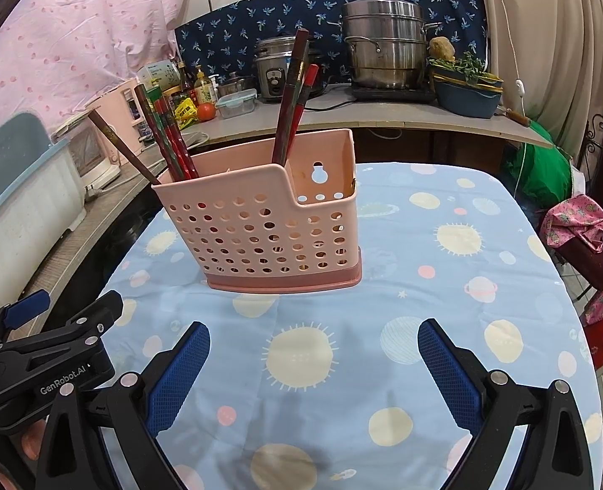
Query: Between the spot at pixel 205,225 and the spot at pixel 136,68, what's closest to the camera?
Result: spot at pixel 205,225
Query: The spot at pixel 179,260 and the spot at pixel 136,68: distance? In inches, please. Digits only.
Result: 42.1
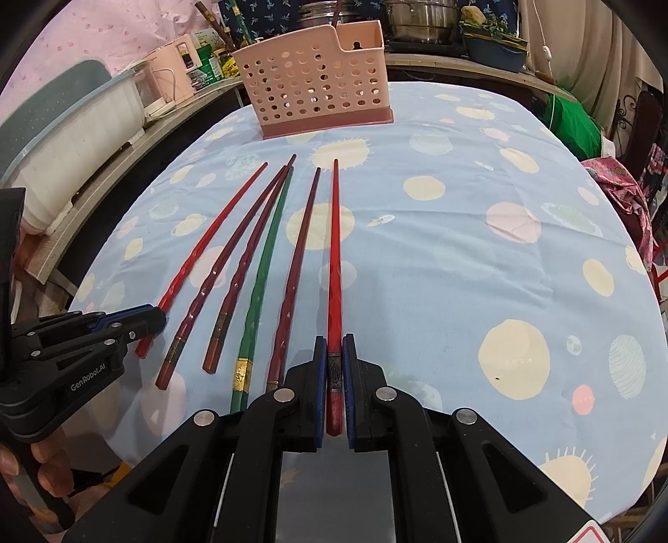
Query: Between the spot at pixel 327,266 and the spot at pixel 195,188, what's closest to the camera?
Result: spot at pixel 327,266
Query: The spot at pixel 195,188 and the spot at pixel 344,138: distance? In inches, please. Digits only.
Result: 7.7
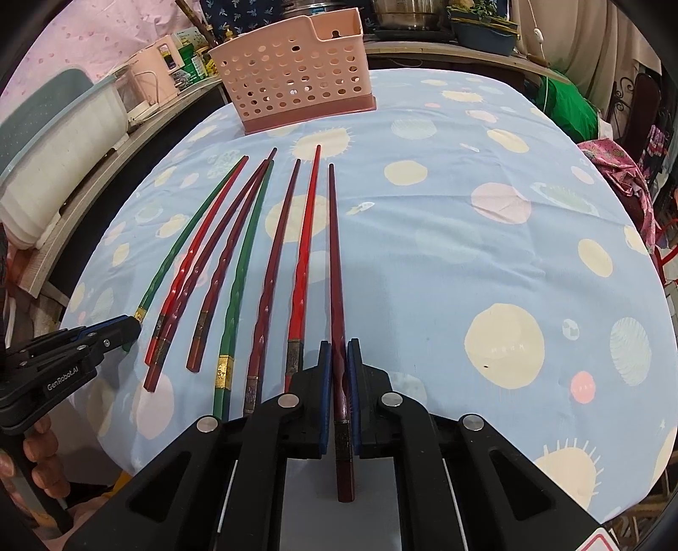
Query: Between the spot at pixel 136,178 and the spot at pixel 128,383, what's closest to the camera?
Result: spot at pixel 128,383
Query: The spot at pixel 416,324 and the spot at pixel 165,240: distance? In inches, please. Digits only.
Result: 9.5
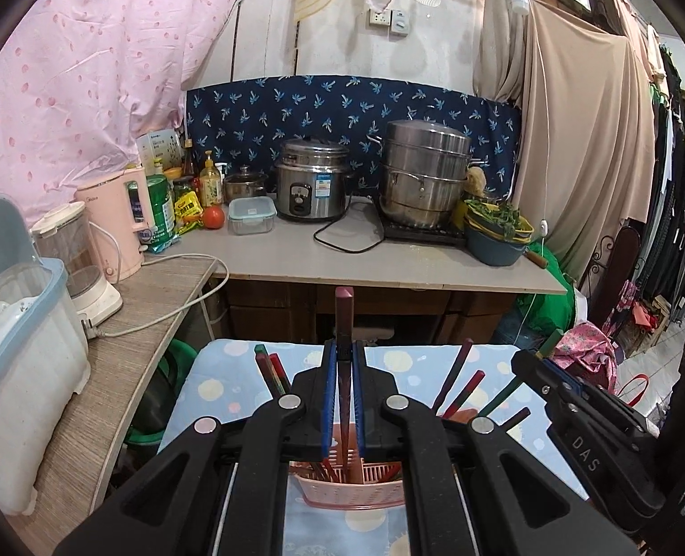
Query: The spot at pixel 567,338 and the spot at pixel 471,453: distance? In inches, please. Digits only.
Result: 45.1
